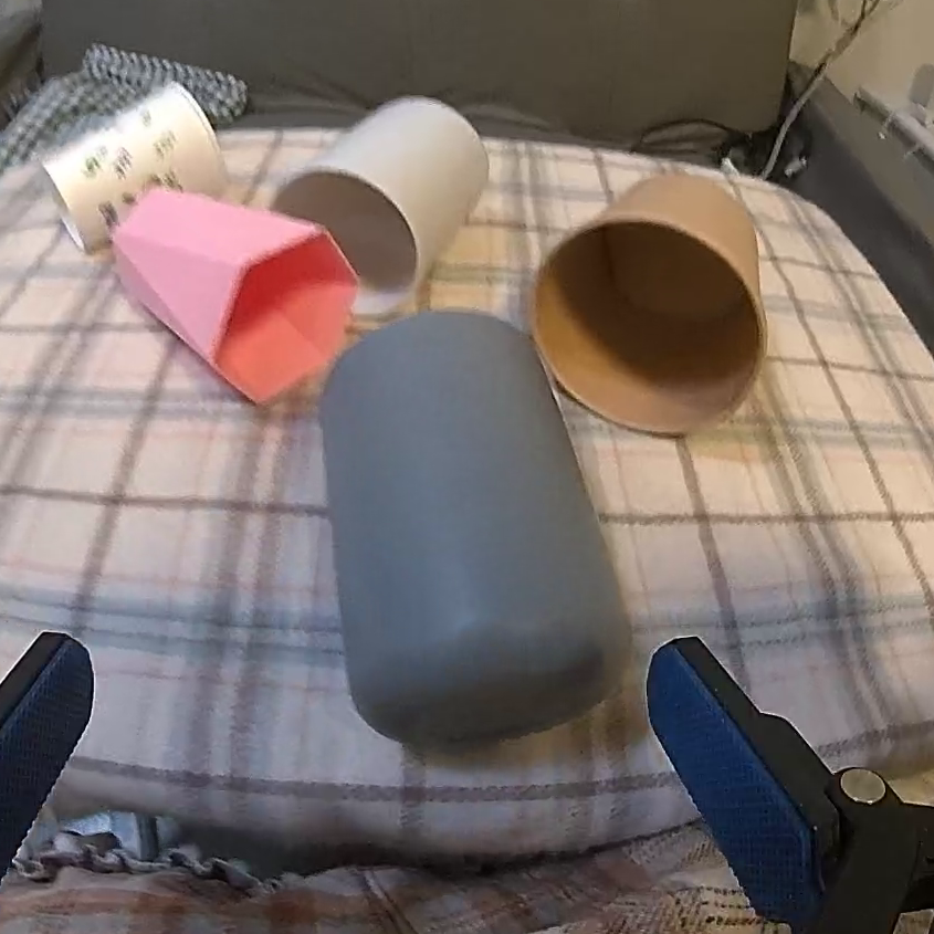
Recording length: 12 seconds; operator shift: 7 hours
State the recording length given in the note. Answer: 12 seconds
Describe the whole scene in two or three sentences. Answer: Five cup-like containers lie on their sides on a pale plaid cloth: a grey one in front, a pink faceted one, a brown one, a plain white one and a white one with small printed marks. Two blue-padded gripper fingers reach in from the lower left and right. A dark grey surface stands behind, with a cable at the upper right.
How long is the grey cup at 460,533 physically? Roughly is fine. Answer in a sentence. Answer: It's about 11 cm long.
Does the grey cup at 460,533 have a width larger than 16 cm? Write 1 for yes and 0 for no. Answer: 0
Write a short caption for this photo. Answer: Assorted cup-like containers lying on plaid fabric
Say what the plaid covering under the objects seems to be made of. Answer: It seems to be made of soft woven fabric.
